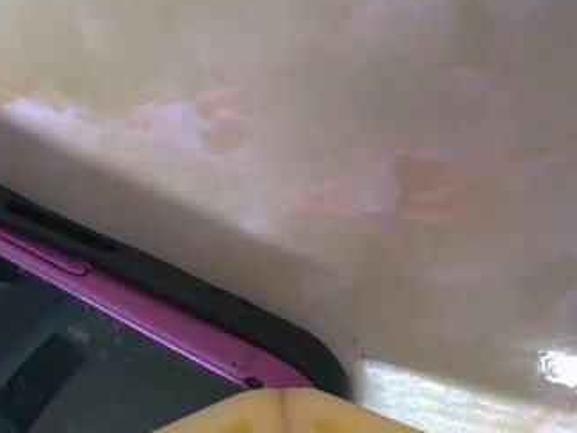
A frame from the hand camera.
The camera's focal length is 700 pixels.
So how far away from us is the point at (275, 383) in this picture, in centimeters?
Depth: 9.8 cm.
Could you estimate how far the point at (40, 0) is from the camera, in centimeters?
Its depth is about 9.9 cm.
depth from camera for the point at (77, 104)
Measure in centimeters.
Estimated at 10.4 cm.
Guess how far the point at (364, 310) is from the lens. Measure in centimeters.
I'd estimate 10.3 cm.
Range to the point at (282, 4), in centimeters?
Estimated at 9.0 cm.
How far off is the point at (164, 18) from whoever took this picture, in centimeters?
I'd say 9.5 cm.
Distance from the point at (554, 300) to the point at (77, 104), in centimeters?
Roughly 7.4 cm.
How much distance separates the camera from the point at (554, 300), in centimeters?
It's 9.5 cm away.
